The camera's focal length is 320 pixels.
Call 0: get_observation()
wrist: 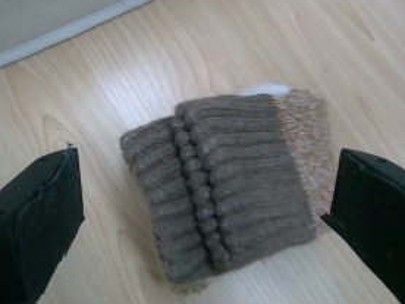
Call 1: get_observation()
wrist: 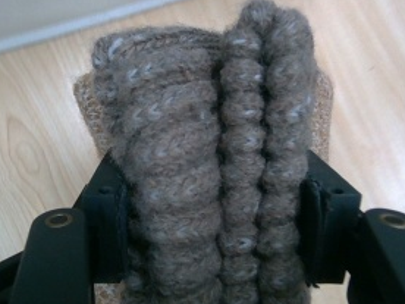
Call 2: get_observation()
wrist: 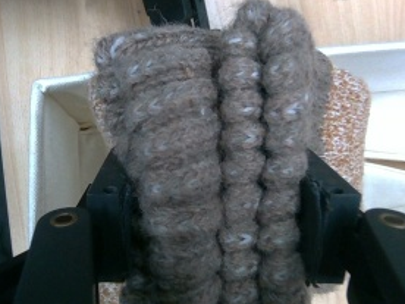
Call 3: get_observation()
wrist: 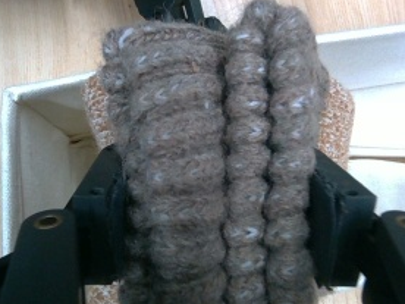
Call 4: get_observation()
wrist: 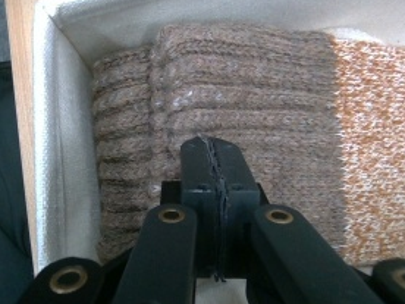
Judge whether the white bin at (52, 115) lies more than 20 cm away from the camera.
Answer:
no
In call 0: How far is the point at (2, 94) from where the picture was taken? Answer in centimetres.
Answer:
roughly 21.8 cm
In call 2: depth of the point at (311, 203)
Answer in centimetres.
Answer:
roughly 7.9 cm
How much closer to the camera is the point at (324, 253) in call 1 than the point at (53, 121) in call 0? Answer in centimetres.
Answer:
14.4 cm
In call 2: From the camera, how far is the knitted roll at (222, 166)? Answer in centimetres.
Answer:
roughly 8.3 cm
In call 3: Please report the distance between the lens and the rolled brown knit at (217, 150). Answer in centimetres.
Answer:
roughly 8.3 cm
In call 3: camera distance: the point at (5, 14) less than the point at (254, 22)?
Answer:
no
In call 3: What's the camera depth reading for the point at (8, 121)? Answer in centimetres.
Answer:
roughly 12.4 cm
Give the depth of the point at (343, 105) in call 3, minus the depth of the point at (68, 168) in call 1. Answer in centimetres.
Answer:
-10.7 cm
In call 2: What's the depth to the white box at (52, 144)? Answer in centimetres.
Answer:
roughly 16.2 cm
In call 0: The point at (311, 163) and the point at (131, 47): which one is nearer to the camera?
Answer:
the point at (311, 163)
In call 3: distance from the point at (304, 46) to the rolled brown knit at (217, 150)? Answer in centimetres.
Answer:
roughly 3.5 cm
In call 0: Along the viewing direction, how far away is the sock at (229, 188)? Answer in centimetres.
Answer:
roughly 14.9 cm
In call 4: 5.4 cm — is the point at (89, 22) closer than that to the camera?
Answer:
no
